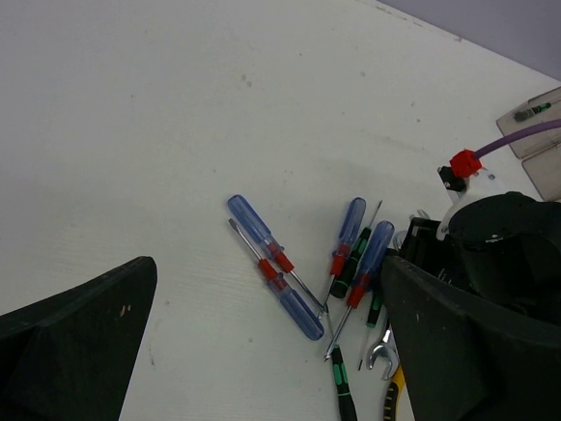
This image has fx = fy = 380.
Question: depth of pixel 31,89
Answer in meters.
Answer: 0.388 m.

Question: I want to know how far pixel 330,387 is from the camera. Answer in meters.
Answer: 0.395 m.

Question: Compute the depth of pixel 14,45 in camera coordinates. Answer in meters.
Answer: 0.396 m.

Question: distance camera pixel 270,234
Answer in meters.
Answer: 0.414 m.

